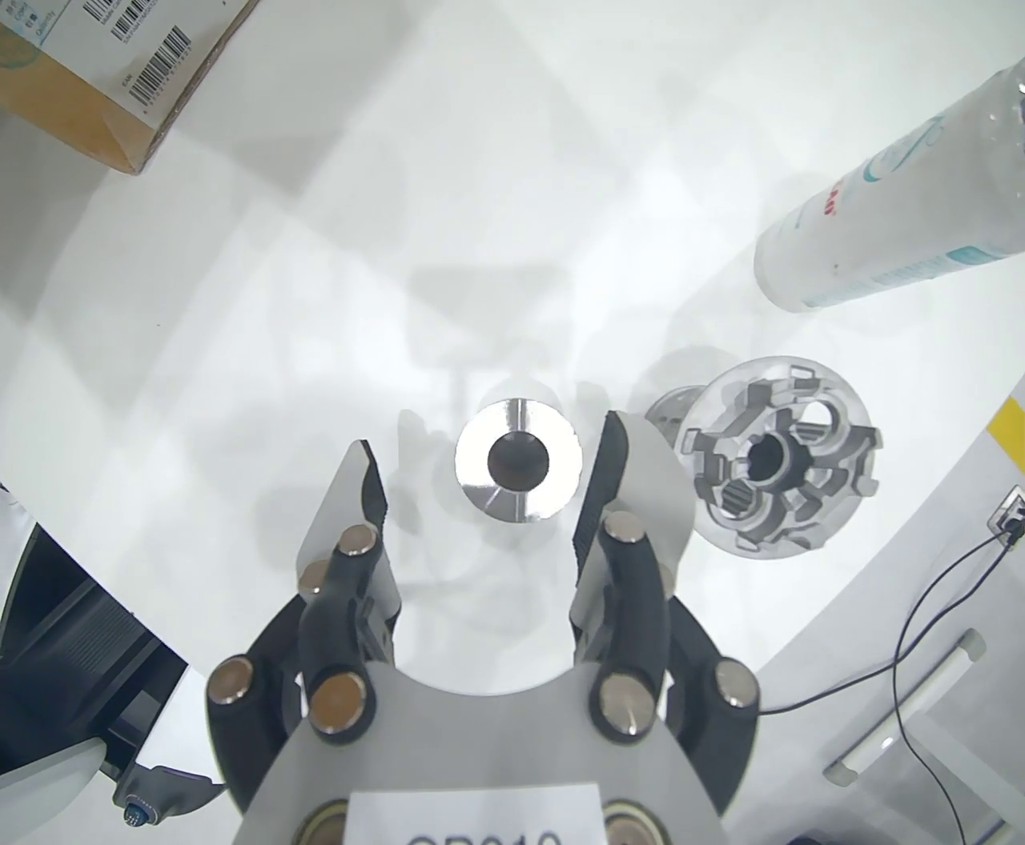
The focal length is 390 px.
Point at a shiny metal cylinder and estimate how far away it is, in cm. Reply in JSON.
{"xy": [518, 458], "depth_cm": 12.1}
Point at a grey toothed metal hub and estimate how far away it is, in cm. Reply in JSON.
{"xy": [777, 466], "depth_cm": 11.4}
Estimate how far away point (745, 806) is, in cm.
82.5
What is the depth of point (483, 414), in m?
0.121
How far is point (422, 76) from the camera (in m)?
0.152
